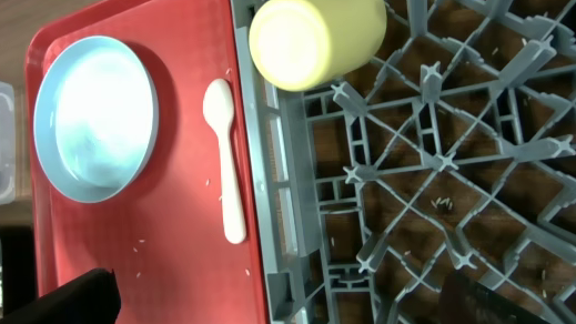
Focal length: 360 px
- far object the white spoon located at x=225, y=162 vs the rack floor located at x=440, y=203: the white spoon
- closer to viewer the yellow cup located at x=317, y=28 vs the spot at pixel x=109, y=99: the yellow cup located at x=317, y=28
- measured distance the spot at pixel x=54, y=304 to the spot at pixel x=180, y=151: 30.6 centimeters
